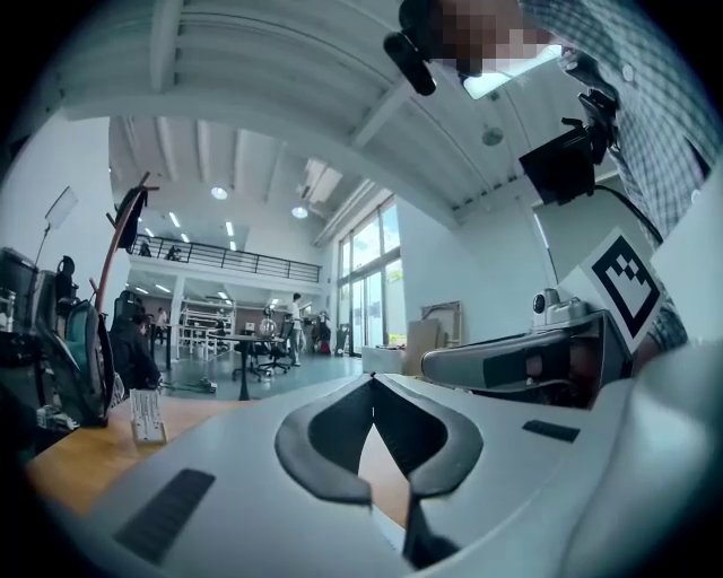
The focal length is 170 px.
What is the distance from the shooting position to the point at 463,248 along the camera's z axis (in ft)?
8.081

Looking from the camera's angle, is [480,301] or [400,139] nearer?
[400,139]

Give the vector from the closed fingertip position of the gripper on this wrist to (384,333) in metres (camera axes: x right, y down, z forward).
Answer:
(0.353, 0.976, 3.747)

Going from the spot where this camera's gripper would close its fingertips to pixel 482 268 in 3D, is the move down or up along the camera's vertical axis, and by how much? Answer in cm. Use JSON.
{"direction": "up", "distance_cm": 35.9}

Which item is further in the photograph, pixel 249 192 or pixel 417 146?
pixel 249 192

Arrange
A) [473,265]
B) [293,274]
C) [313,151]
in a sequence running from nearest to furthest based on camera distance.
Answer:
[313,151]
[473,265]
[293,274]

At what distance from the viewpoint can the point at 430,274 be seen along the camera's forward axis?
289.9 centimetres

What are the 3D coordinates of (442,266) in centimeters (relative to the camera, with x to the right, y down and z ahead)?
(123.7, -37.6, 274.5)

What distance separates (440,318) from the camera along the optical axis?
8.568 ft

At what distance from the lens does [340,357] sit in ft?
15.041

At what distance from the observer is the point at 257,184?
13.371ft

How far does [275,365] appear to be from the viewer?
2.801 meters

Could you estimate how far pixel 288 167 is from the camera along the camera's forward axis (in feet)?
12.246

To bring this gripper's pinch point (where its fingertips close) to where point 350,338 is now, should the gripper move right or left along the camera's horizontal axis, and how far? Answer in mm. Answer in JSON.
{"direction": "left", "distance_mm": 530}

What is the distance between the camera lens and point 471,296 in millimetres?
2283

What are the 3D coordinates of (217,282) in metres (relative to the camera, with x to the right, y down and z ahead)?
(-4.701, -0.199, 4.277)

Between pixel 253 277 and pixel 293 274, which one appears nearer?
pixel 253 277

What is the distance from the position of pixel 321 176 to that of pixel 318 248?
110.02 inches

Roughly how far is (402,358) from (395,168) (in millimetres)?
2694

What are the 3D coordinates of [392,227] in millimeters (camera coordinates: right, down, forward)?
(591, -1555, 4125)

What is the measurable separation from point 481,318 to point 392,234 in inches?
111.73

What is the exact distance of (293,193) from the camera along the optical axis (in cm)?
466.0

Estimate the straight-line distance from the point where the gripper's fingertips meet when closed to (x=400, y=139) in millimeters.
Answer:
2135

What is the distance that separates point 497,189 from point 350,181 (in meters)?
3.675

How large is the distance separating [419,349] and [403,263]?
1726 mm

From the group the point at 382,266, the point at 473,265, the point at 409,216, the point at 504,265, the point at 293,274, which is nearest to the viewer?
the point at 504,265

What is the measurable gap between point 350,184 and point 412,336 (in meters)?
4.298
